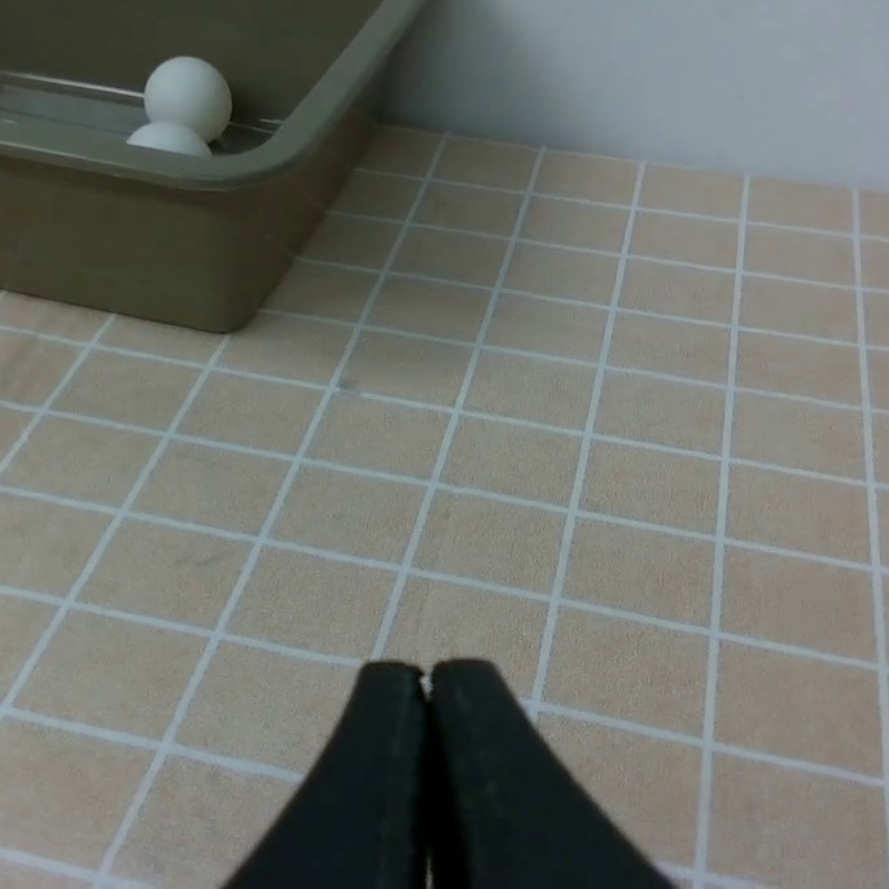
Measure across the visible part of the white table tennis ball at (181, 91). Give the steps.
Physical size ≈ 3.9 cm
Edge pixels: (148, 80), (231, 110)
Apparent size = √((231 − 148)² + (110 − 80)²) = 88 px
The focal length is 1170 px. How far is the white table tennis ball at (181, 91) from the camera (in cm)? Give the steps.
Depth = focal length × physical size / apparent size = 1170 × 3.9 / 88 = 51.9 cm
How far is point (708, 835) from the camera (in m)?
0.306
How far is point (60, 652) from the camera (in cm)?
34.5
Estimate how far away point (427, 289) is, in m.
0.487
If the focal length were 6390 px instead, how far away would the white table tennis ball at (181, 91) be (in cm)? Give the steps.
Depth = focal length × physical size / apparent size = 6390 × 3.9 / 88 = 283.2 cm
